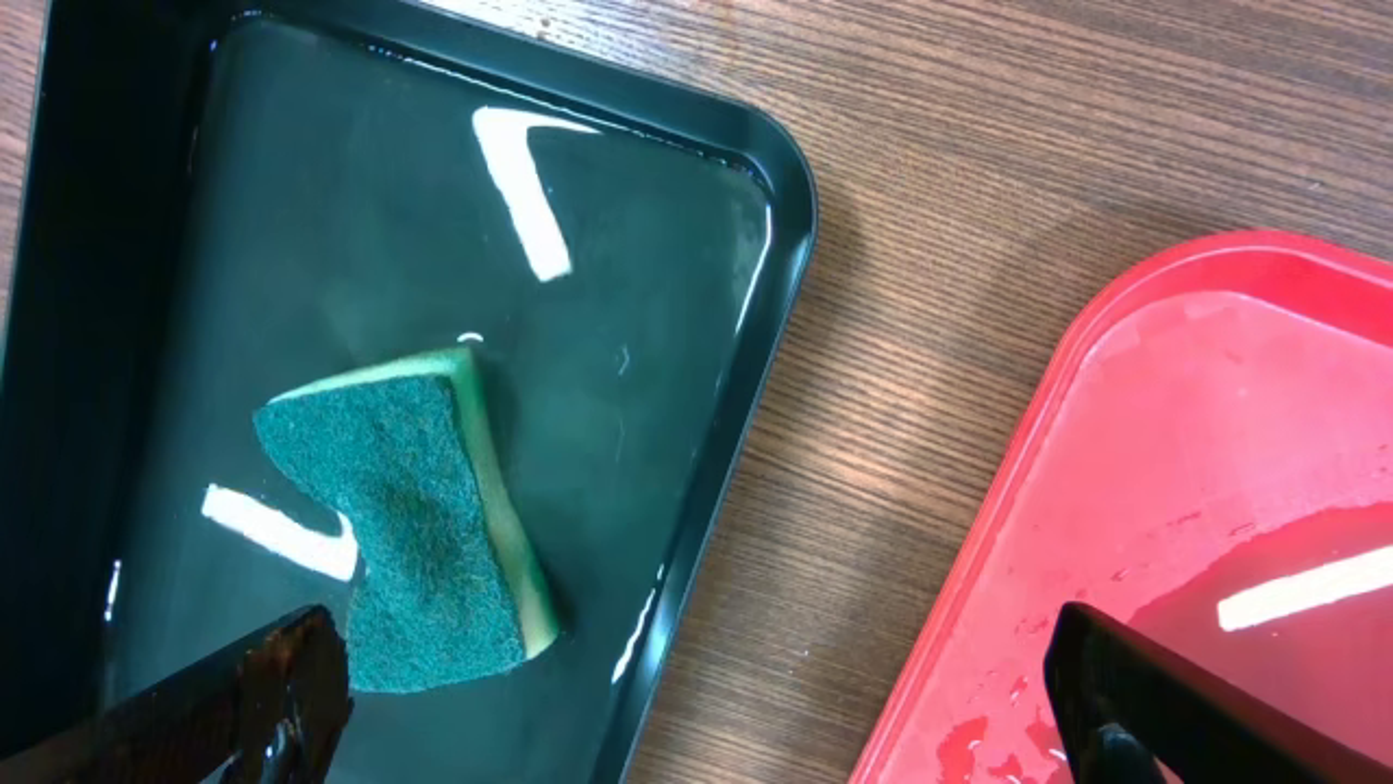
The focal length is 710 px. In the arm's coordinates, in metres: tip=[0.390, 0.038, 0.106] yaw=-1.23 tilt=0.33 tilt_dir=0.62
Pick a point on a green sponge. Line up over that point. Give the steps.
Green sponge: at (375, 436)
Going straight down, the gripper lands at: (732, 458)
Offset right in the picture: about -0.092 m
Offset up in the picture: about 0.009 m
Picture right, in the arm's axes = (cos(yaw), sin(yaw)) = (cos(-1.23), sin(-1.23)) = (0.334, -0.942)
Picture up, in the arm's axes = (-sin(yaw), cos(yaw)) = (0.942, 0.334)
Move = offset right * picture right + offset up * picture up = -0.092 * (0.334, -0.942) + 0.009 * (0.942, 0.334) = (-0.022, 0.090) m
Target = tip + move = (0.390, 0.038) + (-0.022, 0.090) = (0.368, 0.128) m
Distance to move = sqrt((-0.022)^2 + 0.090^2) = 0.093 m
Lined up already (within 0.02 m)? 0.093 >= 0.02, so no
